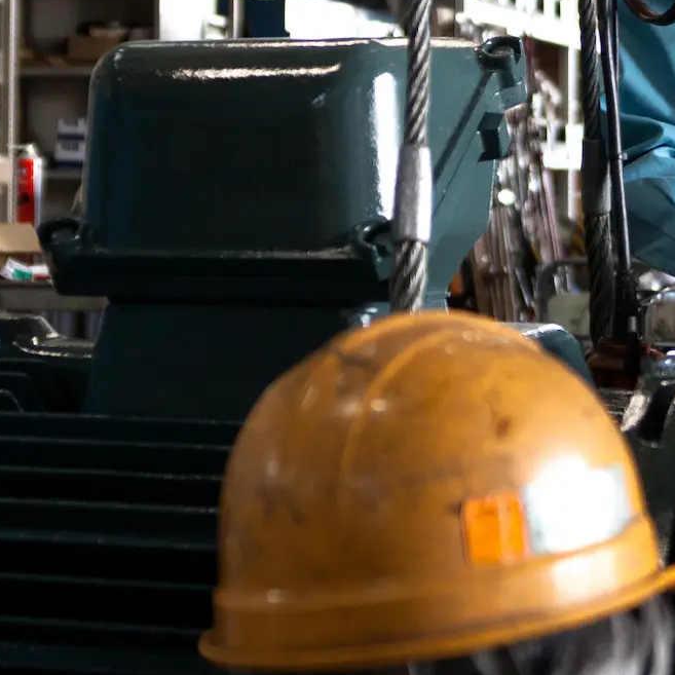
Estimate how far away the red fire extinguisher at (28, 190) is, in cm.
702.0
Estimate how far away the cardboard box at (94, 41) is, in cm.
737.5
